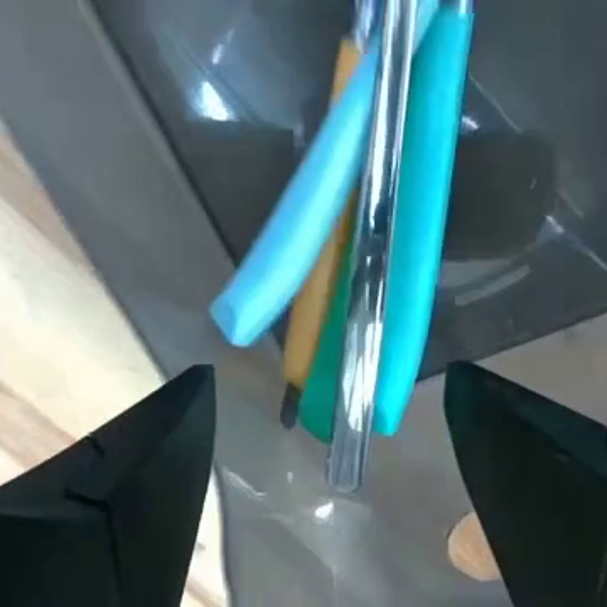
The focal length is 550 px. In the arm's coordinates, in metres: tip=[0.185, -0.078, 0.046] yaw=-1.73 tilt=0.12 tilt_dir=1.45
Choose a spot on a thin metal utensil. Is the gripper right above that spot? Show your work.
Thin metal utensil: at (370, 245)
Going straight down, the gripper lands at: (346, 355)
Error right in the picture: about 0.004 m
Error up in the picture: about 0.025 m
Picture right, in the arm's axes = (cos(yaw), sin(yaw)) = (cos(-1.73), sin(-1.73)) = (-0.159, -0.987)
Picture up, in the arm's axes = (-sin(yaw), cos(yaw)) = (0.987, -0.159)
Move = error right * picture right + error up * picture up = 0.004 * (-0.159, -0.987) + 0.025 * (0.987, -0.159) = (0.024, -0.008) m
Goal = tip + move = (0.185, -0.078) + (0.024, -0.008) = (0.209, -0.086) m
Distance to move = sqrt(0.024^2 + (-0.008)^2) = 0.025 m
Lined up (within 0.02 m)? 0.025 >= 0.02, so no
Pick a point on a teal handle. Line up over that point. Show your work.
Teal handle: at (434, 110)
Going straight down, the gripper lands at: (346, 355)
Error right in the picture: about 0.016 m
Error up in the picture: about 0.052 m
Picture right, in the arm's axes = (cos(yaw), sin(yaw)) = (cos(-1.73), sin(-1.73)) = (-0.159, -0.987)
Picture up, in the arm's axes = (-sin(yaw), cos(yaw)) = (0.987, -0.159)
Move = error right * picture right + error up * picture up = 0.016 * (-0.159, -0.987) + 0.052 * (0.987, -0.159) = (0.049, -0.024) m
Goal = tip + move = (0.185, -0.078) + (0.049, -0.024) = (0.234, -0.102) m
Distance to move = sqrt(0.049^2 + (-0.024)^2) = 0.055 m
Already lined up (within 0.02 m)? 0.055 >= 0.02, so no
